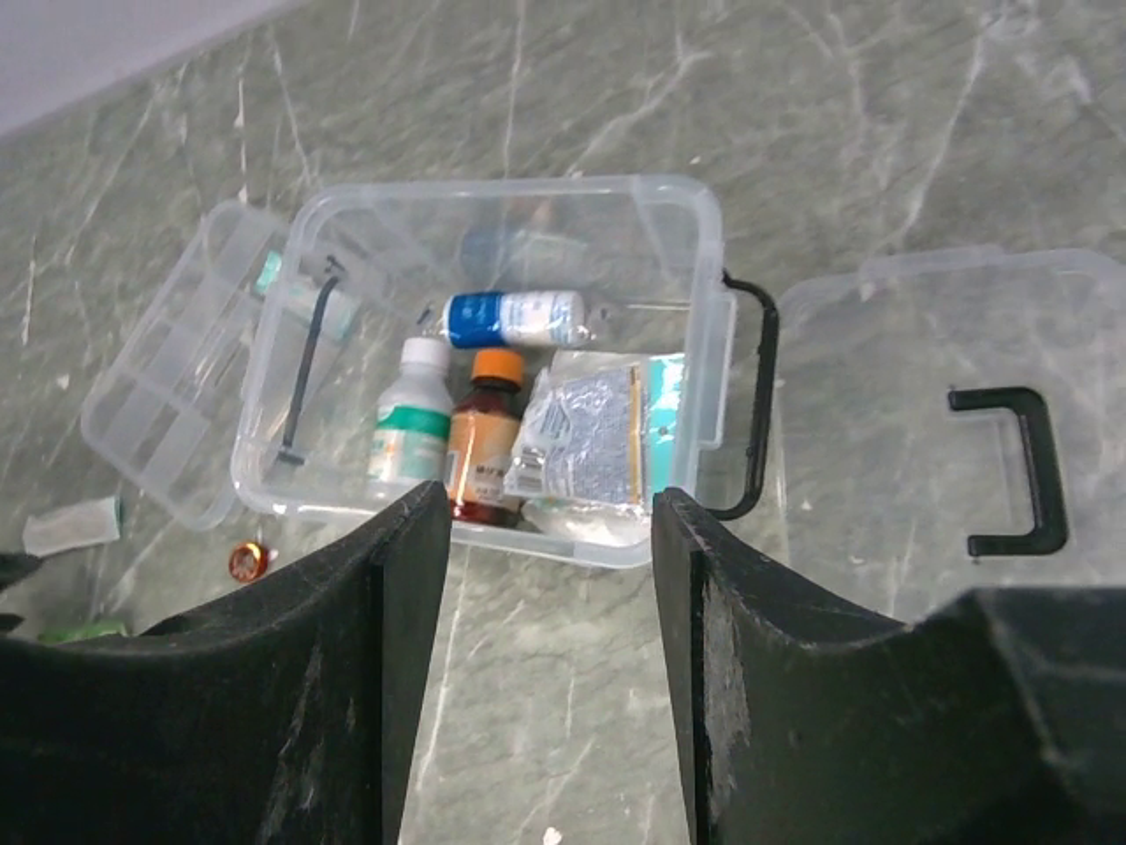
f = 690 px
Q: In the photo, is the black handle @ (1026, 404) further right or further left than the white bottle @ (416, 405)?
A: Right.
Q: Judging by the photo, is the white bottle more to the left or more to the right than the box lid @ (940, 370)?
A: Left.
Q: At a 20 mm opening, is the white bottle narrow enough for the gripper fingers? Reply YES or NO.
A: NO.
